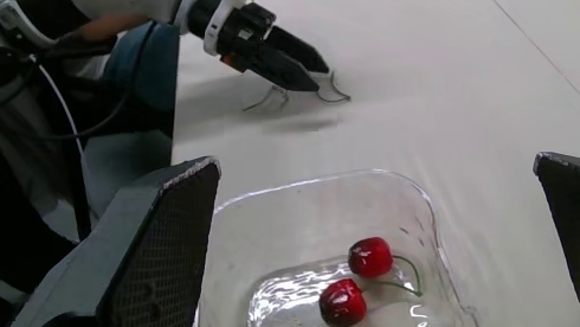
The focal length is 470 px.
1. Would a ruler show the red cherry at (x=341, y=302) as wider than 1 centimetre?
yes
